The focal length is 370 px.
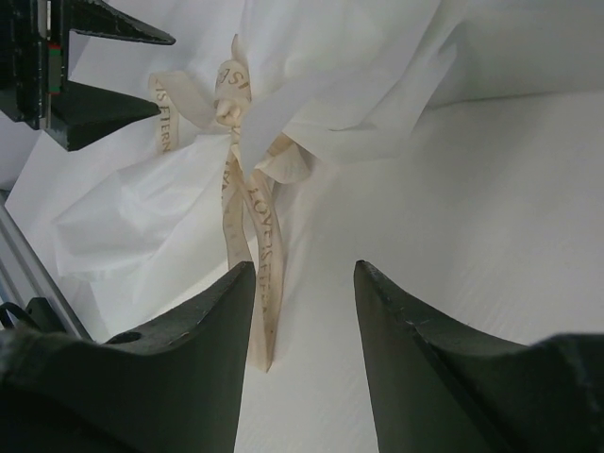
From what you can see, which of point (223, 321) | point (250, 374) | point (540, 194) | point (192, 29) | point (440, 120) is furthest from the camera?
point (192, 29)

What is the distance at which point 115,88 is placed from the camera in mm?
386

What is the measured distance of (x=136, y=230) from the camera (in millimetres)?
246

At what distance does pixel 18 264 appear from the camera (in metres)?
0.41

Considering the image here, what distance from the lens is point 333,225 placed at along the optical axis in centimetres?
23.9

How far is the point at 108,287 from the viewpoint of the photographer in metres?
0.27

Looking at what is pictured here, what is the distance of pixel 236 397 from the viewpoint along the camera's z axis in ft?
0.37

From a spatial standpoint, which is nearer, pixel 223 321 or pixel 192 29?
pixel 223 321

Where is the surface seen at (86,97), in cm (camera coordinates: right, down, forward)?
(-16.5, -9.4, 27.5)

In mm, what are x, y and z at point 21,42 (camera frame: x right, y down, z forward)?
(-162, -102, 210)

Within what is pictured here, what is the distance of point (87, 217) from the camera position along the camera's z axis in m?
0.26

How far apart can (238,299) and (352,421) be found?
136mm

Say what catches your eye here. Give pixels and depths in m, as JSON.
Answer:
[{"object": "ribbon", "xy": [252, 203], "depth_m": 0.222}]

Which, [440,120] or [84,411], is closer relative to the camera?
[84,411]

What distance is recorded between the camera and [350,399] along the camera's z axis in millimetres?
212

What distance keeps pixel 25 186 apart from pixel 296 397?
1.373ft

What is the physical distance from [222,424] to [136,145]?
318 millimetres

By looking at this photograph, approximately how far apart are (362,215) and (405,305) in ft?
0.44
